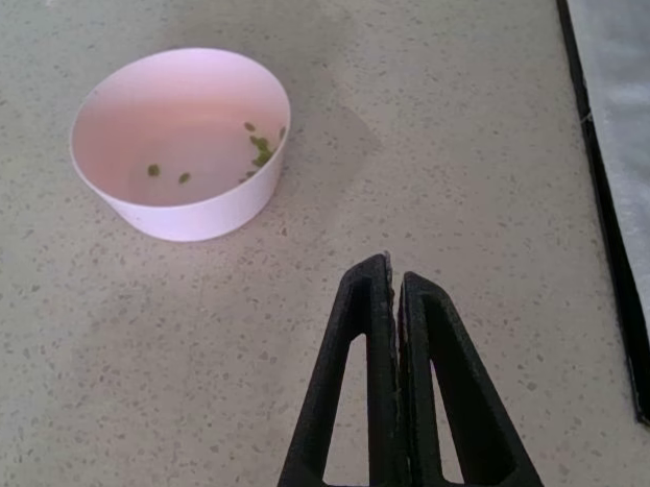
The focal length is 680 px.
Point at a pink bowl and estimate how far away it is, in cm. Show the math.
Position in the image: (178, 136)
Endpoints: (71, 144), (285, 144)
Size in the image = 285 - 71 = 214 px
True size ≈ 11.5 cm
Distance from the camera = focal length · true size / size in the image = 680 · 11.5 / 214 = 36.5 cm
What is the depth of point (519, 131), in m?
0.415
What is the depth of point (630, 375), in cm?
32.7
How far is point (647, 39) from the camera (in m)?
0.433
